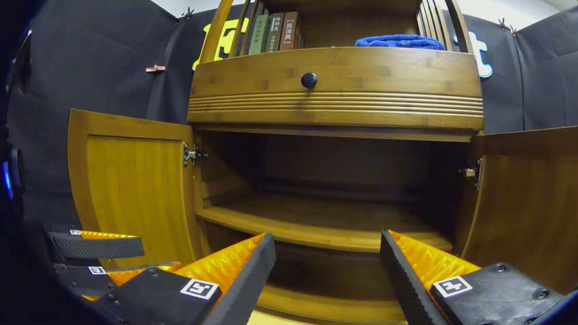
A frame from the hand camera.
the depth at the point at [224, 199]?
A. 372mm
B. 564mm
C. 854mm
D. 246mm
B. 564mm
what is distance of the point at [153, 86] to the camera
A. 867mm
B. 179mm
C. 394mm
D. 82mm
A. 867mm
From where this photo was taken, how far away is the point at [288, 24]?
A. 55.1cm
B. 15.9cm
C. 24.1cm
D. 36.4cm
A. 55.1cm
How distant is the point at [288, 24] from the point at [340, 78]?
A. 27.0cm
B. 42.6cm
B. 42.6cm
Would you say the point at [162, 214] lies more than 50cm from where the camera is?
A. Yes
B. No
B. No
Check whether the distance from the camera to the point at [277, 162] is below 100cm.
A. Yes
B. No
A. Yes
